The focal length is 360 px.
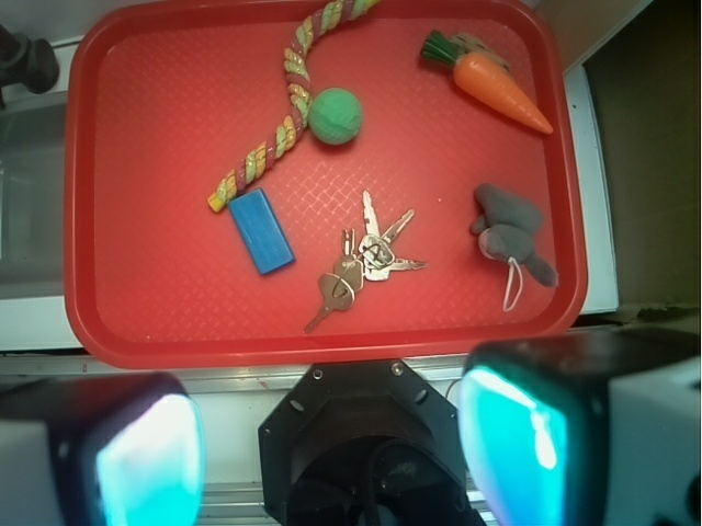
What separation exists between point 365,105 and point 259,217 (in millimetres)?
140

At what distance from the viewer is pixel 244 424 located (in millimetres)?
312

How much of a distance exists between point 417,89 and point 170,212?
9.80 inches

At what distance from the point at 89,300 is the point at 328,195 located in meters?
0.229

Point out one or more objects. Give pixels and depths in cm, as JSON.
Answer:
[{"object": "carrot", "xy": [499, 83], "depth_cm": 30.2}]

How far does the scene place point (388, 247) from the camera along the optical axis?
31.4 centimetres

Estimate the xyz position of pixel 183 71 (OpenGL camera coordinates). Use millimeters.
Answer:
(-138, 182, -323)

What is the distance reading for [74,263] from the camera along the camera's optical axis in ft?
0.971

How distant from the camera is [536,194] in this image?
320 millimetres

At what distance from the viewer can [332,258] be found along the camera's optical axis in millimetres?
314

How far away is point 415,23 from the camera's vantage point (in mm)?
327

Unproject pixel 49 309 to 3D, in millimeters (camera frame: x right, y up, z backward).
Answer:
(-265, -39, -320)

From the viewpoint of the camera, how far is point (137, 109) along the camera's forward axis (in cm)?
32.1

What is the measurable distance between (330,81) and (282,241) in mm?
154

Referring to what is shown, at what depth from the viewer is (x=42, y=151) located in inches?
12.89
